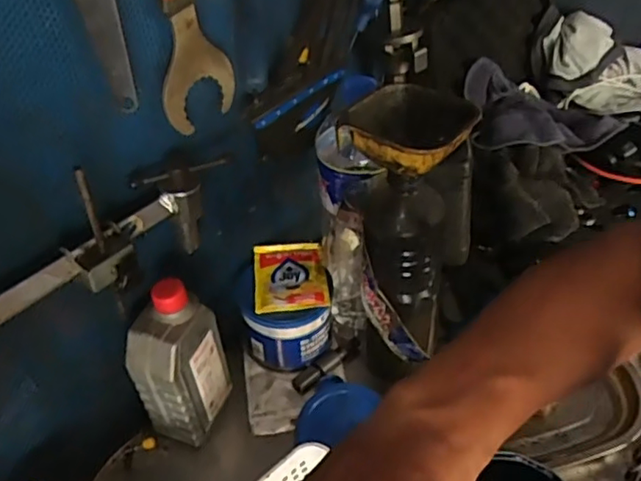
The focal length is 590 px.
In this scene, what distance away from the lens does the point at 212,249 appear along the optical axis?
61.6cm

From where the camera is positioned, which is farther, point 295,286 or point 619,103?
point 619,103

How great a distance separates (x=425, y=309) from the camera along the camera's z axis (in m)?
0.589

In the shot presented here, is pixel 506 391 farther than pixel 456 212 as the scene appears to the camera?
No

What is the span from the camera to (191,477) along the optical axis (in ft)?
1.997

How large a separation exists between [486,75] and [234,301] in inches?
17.80

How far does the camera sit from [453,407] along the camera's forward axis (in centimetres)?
29.0

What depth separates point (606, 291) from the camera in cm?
35.4

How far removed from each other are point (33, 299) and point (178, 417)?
0.633 ft

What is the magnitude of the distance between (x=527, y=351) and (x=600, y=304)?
6.3 cm

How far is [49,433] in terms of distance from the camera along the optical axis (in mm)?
520

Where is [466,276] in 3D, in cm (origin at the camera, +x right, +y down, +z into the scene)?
(18.5, 4.5, 74.5)

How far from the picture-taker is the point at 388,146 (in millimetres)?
442

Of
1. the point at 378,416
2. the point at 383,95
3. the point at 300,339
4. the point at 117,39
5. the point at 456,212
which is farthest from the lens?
the point at 456,212

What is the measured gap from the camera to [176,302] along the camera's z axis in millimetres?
523

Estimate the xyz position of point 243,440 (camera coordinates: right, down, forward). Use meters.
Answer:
(-0.084, 0.218, 0.638)

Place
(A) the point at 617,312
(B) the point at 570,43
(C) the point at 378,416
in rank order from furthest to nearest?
1. (B) the point at 570,43
2. (A) the point at 617,312
3. (C) the point at 378,416

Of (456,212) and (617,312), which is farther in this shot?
(456,212)

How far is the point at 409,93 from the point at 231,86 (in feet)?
0.521

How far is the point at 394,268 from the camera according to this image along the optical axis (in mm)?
531

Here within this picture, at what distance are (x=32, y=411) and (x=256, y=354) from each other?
9.53 inches

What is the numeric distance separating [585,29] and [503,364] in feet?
2.419

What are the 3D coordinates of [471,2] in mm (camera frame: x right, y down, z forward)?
(186, -293, 723)
